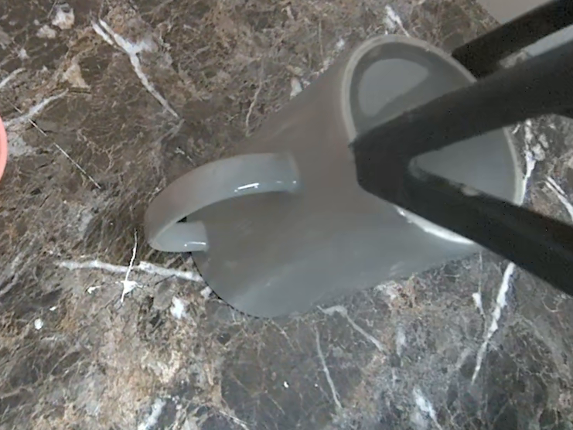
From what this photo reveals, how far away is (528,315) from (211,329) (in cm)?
21.3

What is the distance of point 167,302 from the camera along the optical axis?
0.814 feet

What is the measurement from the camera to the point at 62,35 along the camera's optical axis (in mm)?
258

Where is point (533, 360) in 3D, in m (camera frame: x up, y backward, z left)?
(-0.077, -0.374, -0.130)

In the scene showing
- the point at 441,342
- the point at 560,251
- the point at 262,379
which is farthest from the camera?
the point at 441,342

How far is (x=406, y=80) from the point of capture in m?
0.217

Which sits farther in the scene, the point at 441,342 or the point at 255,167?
the point at 441,342

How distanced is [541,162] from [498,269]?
10.3cm

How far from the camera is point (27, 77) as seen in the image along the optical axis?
0.239 meters

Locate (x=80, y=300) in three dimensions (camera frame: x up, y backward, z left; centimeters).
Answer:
(-3.7, -22.3, 9.2)

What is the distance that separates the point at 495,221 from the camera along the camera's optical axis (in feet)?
0.475

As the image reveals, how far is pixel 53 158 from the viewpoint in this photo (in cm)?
23.5

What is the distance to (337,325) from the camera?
0.302m

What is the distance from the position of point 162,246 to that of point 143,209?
0.028 metres

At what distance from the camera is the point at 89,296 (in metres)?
0.226

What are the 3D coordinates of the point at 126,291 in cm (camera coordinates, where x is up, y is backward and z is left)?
(-3.5, -23.8, 7.4)

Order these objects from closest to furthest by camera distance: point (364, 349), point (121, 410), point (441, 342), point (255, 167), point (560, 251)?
point (560, 251) → point (255, 167) → point (121, 410) → point (364, 349) → point (441, 342)

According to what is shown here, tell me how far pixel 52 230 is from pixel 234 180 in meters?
0.096

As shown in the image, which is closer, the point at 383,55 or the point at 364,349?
the point at 383,55

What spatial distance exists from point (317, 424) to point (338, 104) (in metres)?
0.157

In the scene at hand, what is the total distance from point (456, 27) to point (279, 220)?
306 millimetres

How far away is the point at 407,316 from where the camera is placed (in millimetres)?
331

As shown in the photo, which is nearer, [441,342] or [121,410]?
[121,410]
